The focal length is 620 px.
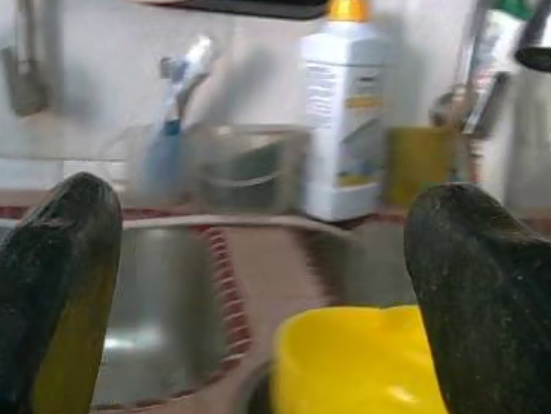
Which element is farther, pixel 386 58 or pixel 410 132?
pixel 410 132

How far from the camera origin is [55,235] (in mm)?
73

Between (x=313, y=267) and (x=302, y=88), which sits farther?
(x=302, y=88)

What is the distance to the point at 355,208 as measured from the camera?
662mm

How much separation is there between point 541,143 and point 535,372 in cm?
70.6

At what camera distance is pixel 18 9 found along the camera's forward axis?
0.599 m

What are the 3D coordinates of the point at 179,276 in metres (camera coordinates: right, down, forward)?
(-0.097, 0.069, 0.615)

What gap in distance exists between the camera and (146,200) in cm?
65.2

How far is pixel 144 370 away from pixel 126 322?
5.5 cm

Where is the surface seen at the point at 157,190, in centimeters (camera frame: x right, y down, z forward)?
(-12.7, -1.9, 65.0)

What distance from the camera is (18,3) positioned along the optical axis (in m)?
0.598

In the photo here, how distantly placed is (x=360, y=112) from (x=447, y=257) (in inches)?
21.72

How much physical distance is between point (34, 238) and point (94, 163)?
0.646m

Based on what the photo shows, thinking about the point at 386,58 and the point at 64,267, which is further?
the point at 386,58

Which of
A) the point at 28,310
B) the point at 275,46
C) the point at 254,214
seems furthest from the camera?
the point at 275,46

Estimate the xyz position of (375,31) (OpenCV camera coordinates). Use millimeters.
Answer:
(99, -177, 619)

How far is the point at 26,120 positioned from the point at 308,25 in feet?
1.100

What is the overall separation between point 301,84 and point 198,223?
0.601ft

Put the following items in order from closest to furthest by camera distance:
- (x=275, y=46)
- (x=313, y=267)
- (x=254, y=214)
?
(x=313, y=267)
(x=254, y=214)
(x=275, y=46)

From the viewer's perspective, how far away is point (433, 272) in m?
0.096

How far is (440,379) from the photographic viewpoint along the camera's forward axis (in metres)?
0.093

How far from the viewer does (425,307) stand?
9.9cm

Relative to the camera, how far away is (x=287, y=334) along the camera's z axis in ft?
0.926
